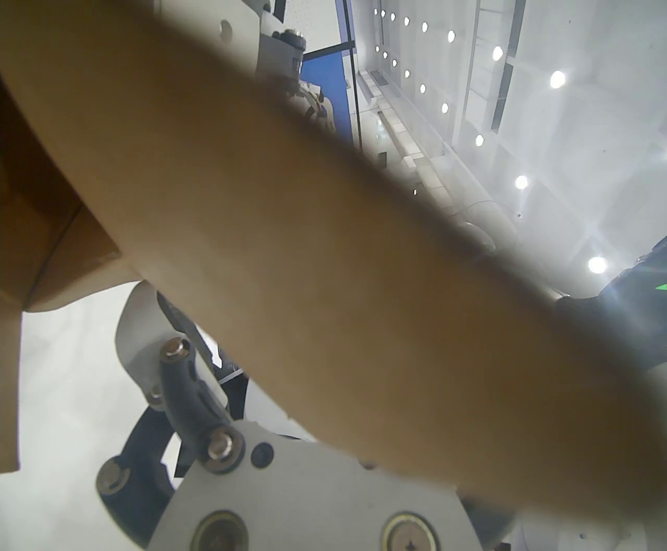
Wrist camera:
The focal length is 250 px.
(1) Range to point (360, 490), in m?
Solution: 0.051 meters
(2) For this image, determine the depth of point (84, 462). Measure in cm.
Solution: 20.3 centimeters
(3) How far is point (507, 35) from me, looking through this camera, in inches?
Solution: 120.8 inches
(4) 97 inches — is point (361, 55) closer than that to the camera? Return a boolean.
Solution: False
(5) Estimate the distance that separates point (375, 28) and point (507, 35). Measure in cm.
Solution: 337.2 centimeters
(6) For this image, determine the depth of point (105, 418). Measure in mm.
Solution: 234 millimeters
